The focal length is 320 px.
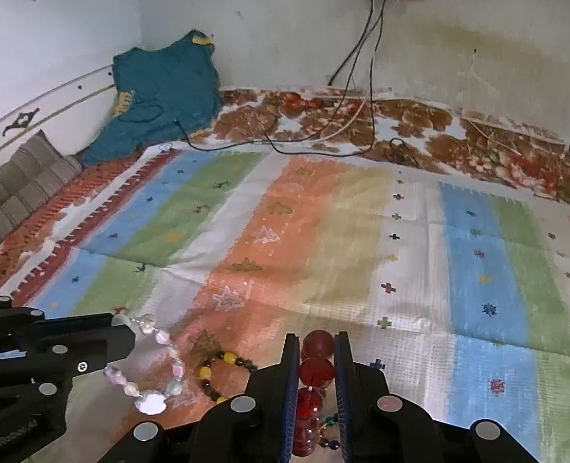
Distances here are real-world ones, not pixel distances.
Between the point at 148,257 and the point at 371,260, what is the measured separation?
13.11 inches

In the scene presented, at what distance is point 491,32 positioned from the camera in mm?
639

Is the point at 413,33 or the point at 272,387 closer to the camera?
the point at 272,387

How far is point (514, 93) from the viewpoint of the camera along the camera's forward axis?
0.71m

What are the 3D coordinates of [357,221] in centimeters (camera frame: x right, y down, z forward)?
(11.7, -1.7, 50.2)

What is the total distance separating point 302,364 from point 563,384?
0.37 meters

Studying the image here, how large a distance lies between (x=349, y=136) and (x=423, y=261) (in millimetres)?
455

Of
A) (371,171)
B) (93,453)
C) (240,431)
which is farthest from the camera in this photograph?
(371,171)

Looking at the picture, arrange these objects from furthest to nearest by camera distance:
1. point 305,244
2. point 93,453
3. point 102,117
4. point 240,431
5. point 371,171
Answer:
point 102,117 → point 371,171 → point 305,244 → point 93,453 → point 240,431

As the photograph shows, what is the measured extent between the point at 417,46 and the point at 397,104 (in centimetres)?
20.2

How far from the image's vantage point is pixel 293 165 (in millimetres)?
662

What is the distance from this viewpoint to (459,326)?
1.075 ft

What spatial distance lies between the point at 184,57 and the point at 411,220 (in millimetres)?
976

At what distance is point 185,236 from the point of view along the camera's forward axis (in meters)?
0.49

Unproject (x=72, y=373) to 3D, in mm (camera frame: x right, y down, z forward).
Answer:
(-88, 53, 97)

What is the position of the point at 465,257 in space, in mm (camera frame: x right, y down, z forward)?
(273, 34, 424)

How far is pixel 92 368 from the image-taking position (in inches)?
4.34

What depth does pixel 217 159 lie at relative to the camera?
716 mm

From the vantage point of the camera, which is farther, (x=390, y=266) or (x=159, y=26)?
(x=159, y=26)

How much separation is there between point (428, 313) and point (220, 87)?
3.465 feet

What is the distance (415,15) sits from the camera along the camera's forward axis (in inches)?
28.05

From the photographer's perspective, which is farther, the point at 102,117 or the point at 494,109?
the point at 102,117

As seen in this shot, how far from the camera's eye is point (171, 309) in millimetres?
374
